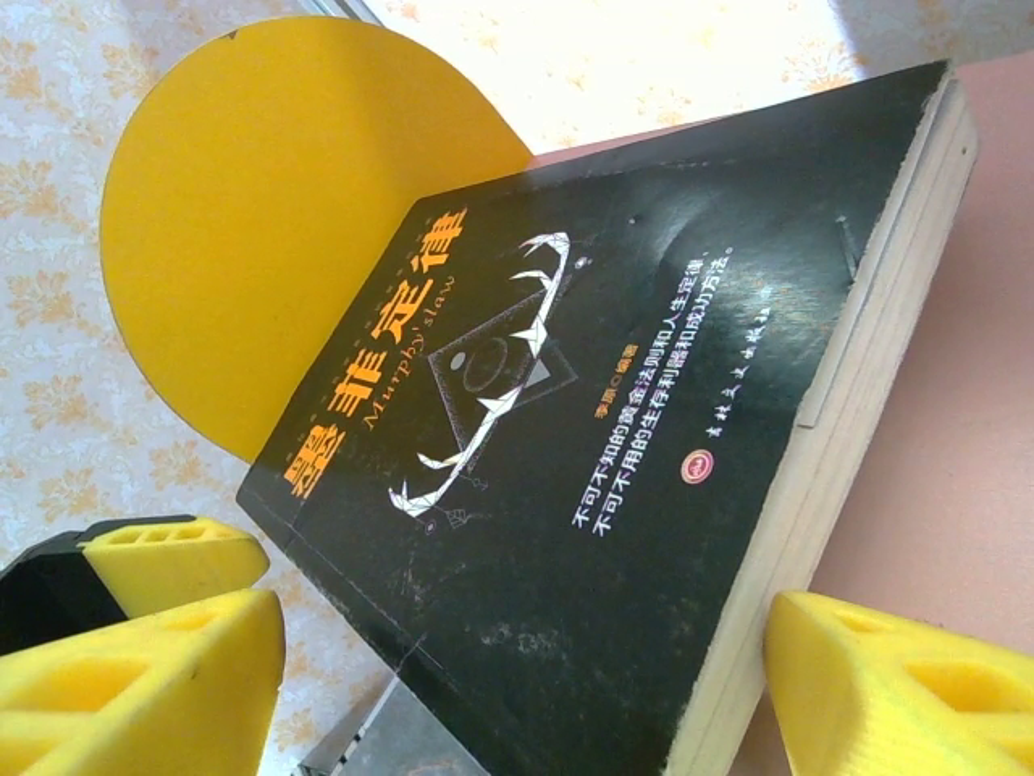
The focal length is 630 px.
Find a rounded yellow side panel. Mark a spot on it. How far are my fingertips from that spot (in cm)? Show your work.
Where the fingertips would meet: pixel (526, 620), depth ~ 9.3 cm
Rounded yellow side panel: pixel (277, 227), depth ~ 25.7 cm
Forward = object depth - fingertip depth = 25.7 - 9.3 = 16.4 cm
Right of the fingertips ~ -10.1 cm
Down from the fingertips ~ -9.9 cm
Total distance = sqrt(forward**2 + right**2 + down**2) = sqrt(16.4**2 + (-10.1)**2 + (-9.9)**2) = 21.7 cm
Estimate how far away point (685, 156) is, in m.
0.157
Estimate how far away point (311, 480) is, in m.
0.203
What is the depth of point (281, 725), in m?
0.759
